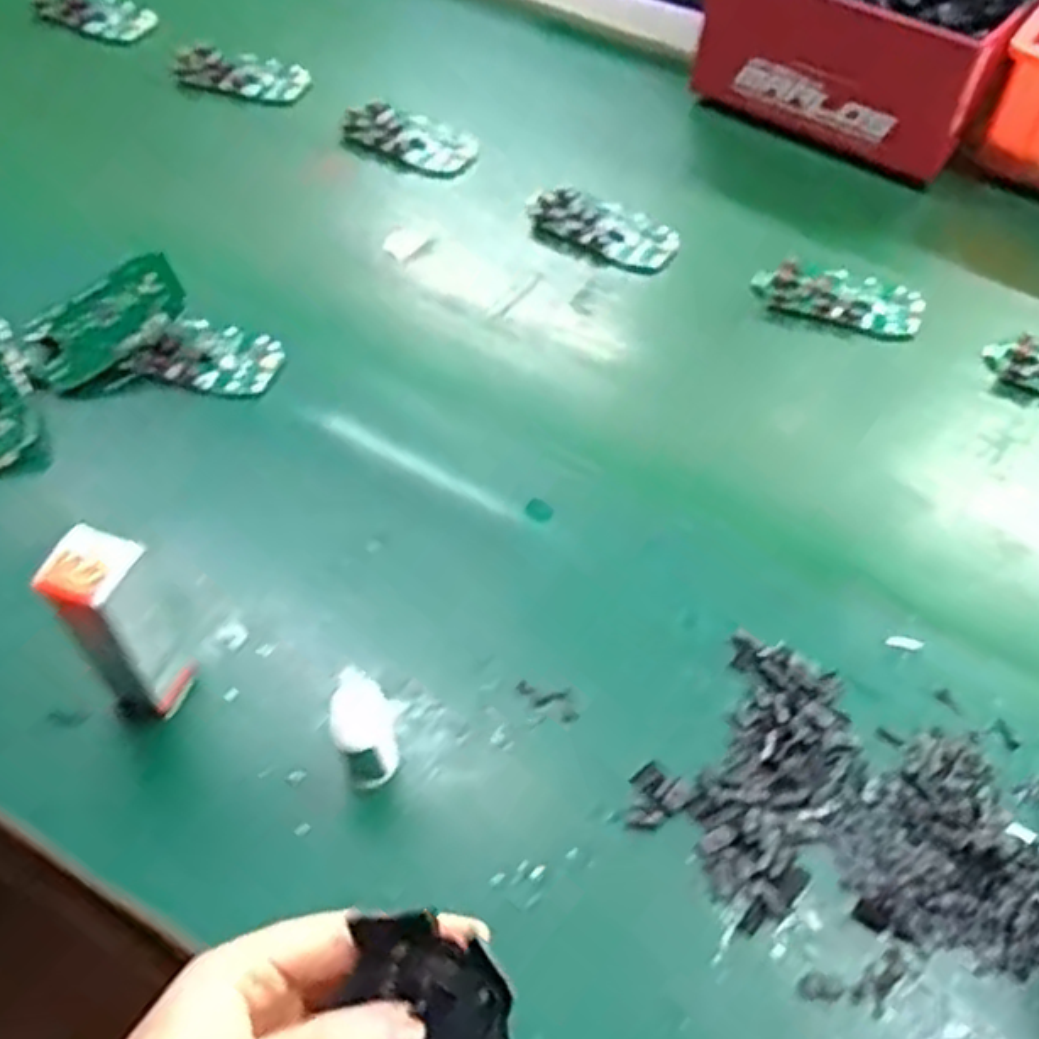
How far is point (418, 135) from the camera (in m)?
0.698
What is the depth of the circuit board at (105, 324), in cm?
56.2
